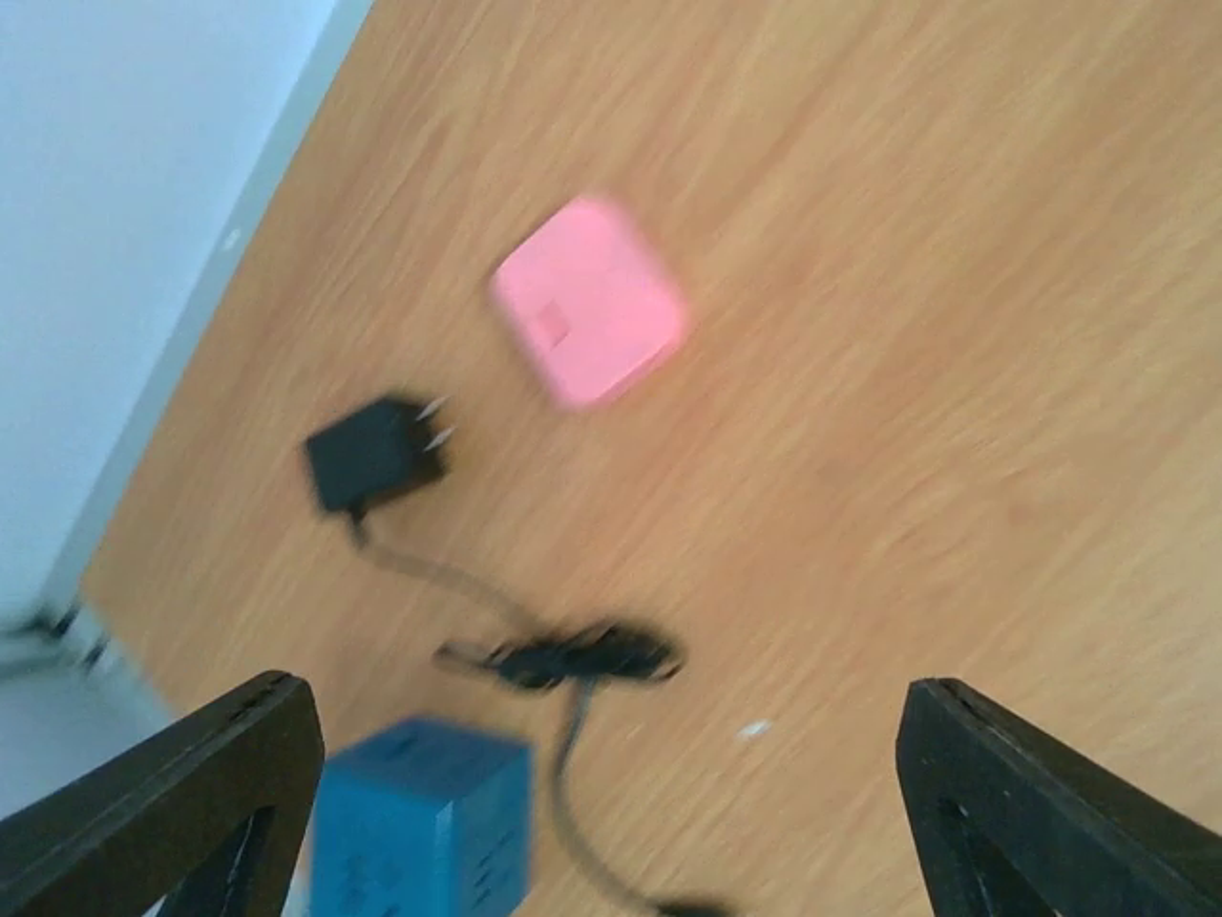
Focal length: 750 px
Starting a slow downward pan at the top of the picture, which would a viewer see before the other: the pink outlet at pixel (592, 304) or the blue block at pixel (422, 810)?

the pink outlet

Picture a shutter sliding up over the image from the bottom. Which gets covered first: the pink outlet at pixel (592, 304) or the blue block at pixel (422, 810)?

the blue block

